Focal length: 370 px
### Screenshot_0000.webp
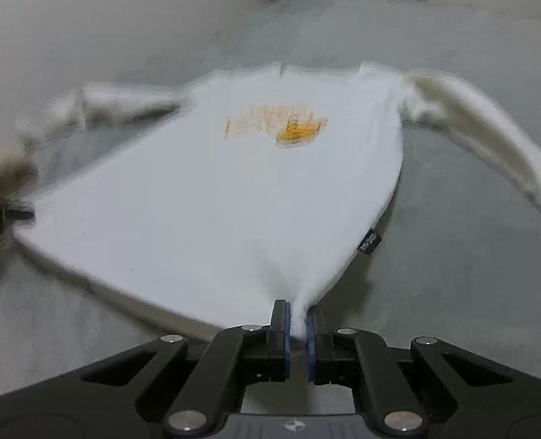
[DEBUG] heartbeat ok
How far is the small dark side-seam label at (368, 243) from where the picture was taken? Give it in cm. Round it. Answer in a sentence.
The depth is 26 centimeters.
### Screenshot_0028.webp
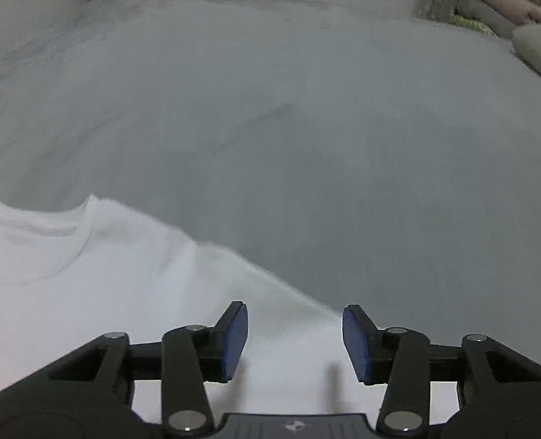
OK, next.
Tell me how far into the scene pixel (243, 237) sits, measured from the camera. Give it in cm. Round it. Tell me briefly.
Roughly 27 centimeters from the viewpoint.
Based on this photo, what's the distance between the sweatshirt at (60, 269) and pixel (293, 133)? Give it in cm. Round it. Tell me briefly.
About 27 centimeters.
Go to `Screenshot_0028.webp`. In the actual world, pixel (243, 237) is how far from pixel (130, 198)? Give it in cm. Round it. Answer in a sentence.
I get 11 centimeters.
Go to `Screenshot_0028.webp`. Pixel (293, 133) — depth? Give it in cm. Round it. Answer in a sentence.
That's 39 centimeters.
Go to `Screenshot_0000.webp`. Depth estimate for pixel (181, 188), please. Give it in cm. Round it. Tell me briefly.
Roughly 37 centimeters.
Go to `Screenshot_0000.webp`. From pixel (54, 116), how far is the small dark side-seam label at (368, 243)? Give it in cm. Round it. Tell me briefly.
Straight line: 61 centimeters.
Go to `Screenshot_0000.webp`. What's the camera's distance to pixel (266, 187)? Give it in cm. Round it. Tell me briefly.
Around 34 centimeters.
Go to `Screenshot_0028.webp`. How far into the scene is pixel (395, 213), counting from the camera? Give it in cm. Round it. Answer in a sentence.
It's about 30 centimeters away.
